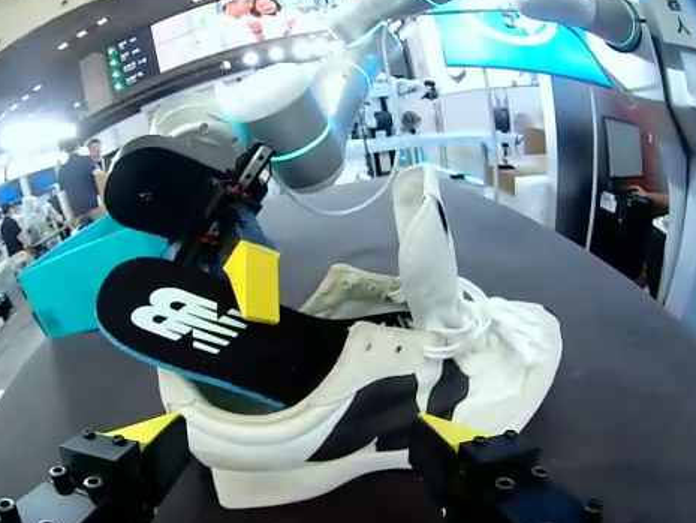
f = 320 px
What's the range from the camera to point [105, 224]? roughly 0.626 metres
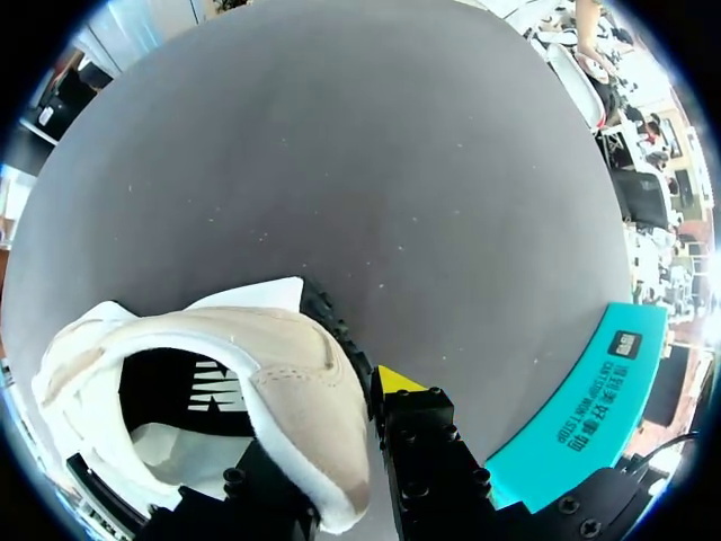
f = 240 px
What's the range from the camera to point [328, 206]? roughly 0.146 metres
